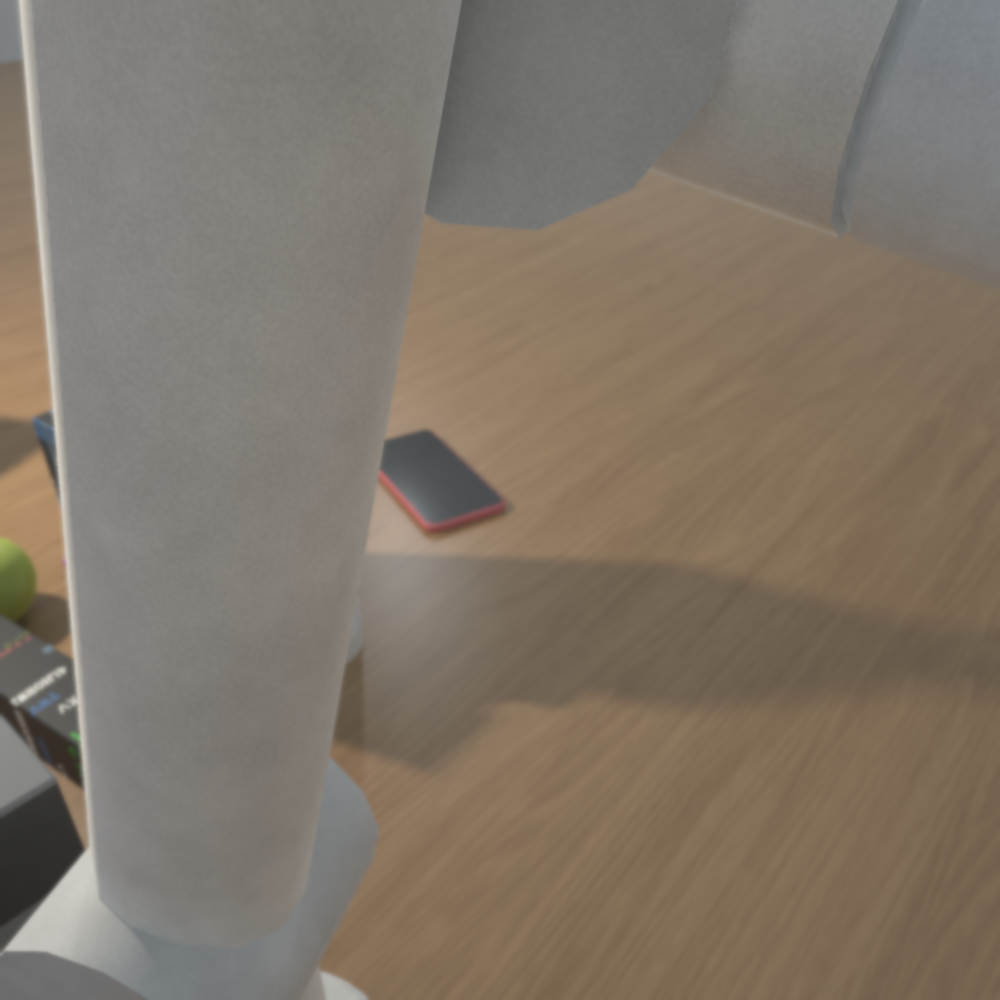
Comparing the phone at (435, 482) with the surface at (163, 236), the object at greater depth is the phone at (435, 482).
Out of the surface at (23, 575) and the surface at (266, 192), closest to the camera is the surface at (266, 192).
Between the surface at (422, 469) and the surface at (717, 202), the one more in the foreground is the surface at (422, 469).
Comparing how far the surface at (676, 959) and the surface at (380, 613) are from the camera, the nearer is the surface at (676, 959).
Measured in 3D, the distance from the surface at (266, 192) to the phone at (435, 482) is 65.2 centimeters.
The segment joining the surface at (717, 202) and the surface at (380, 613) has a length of 110.5 centimeters.
